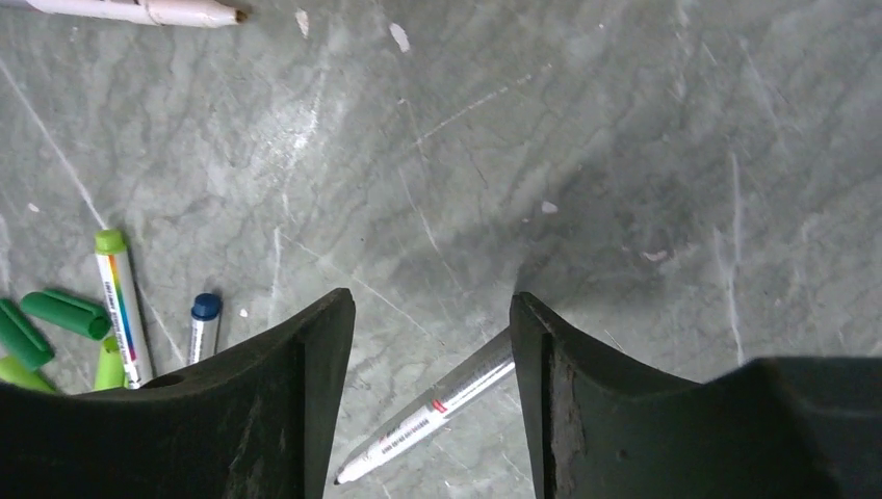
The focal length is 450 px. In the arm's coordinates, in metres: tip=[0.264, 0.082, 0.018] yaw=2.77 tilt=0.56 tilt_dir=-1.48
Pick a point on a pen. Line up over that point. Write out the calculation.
Pen: pixel (488, 366)
Spot straight below the gripper: (443, 286)
Error right in the picture ≈ 0.017 m
Error up in the picture ≈ -0.031 m
Picture right, in the arm's axes = (cos(yaw), sin(yaw)) = (cos(2.77), sin(2.77)) = (-0.932, 0.363)
Picture up, in the arm's axes = (-sin(yaw), cos(yaw)) = (-0.363, -0.932)
Move = error right · picture right + error up · picture up = 0.017 · (-0.932, 0.363) + (-0.031) · (-0.363, -0.932) = (-0.005, 0.035) m
New position = tip + move = (0.264, 0.082) + (-0.005, 0.035) = (0.259, 0.117) m
Length of the move = √((-0.005)² + 0.035²) = 0.035 m
Already lined up (within 0.02 m)? 0.035 ≥ 0.02, so no
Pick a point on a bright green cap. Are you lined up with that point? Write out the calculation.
Bright green cap: pixel (108, 238)
Spot straight below the gripper: (443, 286)
Error right in the picture ≈ -0.141 m
Error up in the picture ≈ 0.009 m
Picture right, in the arm's axes = (cos(yaw), sin(yaw)) = (cos(2.77), sin(2.77)) = (-0.932, 0.363)
Picture up, in the arm's axes = (-sin(yaw), cos(yaw)) = (-0.363, -0.932)
Move = error right · picture right + error up · picture up = -0.141 · (-0.932, 0.363) + 0.009 · (-0.363, -0.932) = (0.128, -0.060) m
New position = tip + move = (0.264, 0.082) + (0.128, -0.060) = (0.392, 0.022) m
Length of the move = √(0.128² + (-0.060)²) = 0.141 m
Lined up (within 0.02 m)? 0.141 ≥ 0.02, so no
